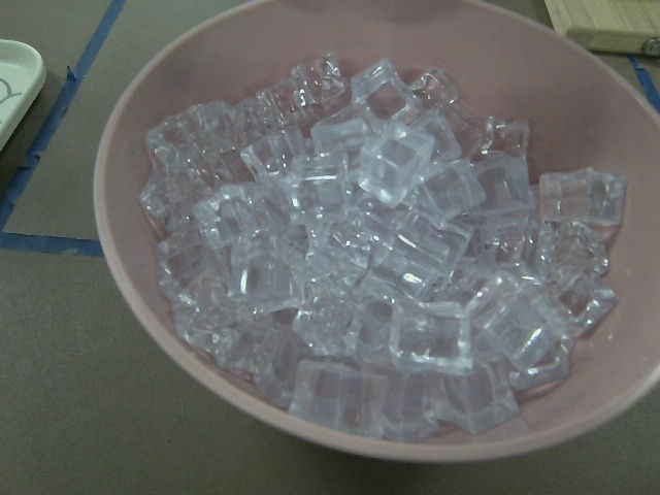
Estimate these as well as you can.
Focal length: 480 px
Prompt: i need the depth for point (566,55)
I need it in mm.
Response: 205

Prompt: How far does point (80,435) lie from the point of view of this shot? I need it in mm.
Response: 199

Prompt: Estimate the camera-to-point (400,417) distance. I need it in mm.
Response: 150

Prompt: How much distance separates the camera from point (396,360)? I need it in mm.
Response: 162

